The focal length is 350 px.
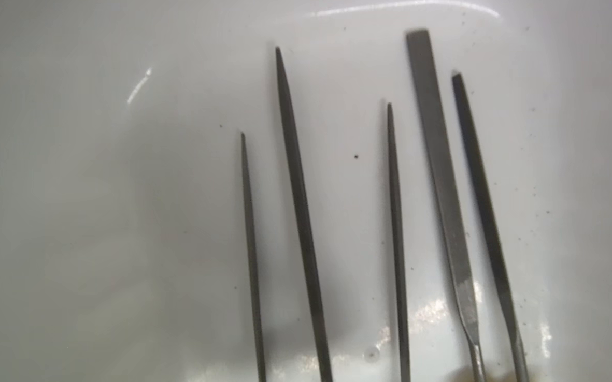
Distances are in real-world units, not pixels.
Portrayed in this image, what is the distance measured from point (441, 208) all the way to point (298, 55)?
0.213ft

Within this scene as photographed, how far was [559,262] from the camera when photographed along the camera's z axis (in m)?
0.12

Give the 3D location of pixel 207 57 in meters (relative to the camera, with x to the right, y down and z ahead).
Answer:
(-0.029, -0.037, 0.107)

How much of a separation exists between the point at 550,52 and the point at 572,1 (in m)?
0.01

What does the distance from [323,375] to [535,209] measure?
91 millimetres

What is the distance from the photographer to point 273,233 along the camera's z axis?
0.11 metres

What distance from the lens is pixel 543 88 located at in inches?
4.38

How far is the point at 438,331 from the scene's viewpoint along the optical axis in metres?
0.12

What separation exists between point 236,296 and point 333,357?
0.04 meters

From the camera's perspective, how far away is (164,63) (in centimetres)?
10.7

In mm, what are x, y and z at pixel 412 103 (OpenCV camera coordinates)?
(34, -26, 111)

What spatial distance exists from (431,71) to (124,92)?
94 millimetres

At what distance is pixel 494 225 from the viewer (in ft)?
0.38

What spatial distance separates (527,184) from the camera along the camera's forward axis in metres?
0.12

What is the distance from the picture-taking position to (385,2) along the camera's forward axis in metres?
0.11

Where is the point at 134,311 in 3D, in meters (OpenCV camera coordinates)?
(-0.055, 0.037, 0.114)

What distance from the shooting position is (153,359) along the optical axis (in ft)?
0.38

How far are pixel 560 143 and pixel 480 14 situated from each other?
1.91 inches
